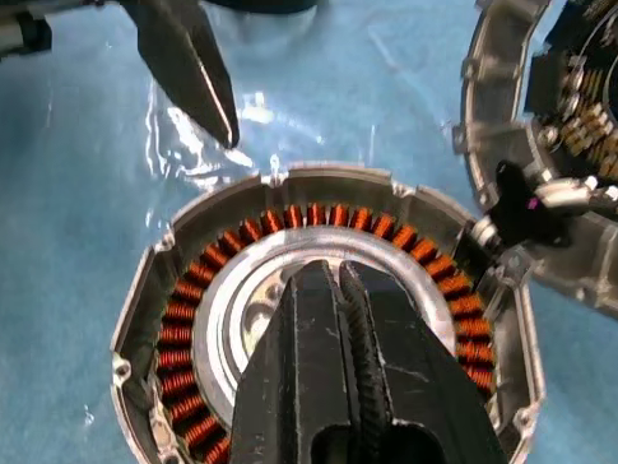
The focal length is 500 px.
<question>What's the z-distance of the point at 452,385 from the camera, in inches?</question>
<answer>2.6 inches.</answer>
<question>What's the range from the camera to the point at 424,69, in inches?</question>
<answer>8.3 inches.</answer>
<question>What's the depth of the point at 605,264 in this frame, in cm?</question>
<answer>10.3 centimeters.</answer>
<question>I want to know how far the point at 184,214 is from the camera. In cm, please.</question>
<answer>12.8 centimeters.</answer>
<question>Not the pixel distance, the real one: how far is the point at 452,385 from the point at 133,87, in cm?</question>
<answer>18.5 centimeters.</answer>
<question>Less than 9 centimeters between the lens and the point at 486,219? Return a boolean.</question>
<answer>False</answer>
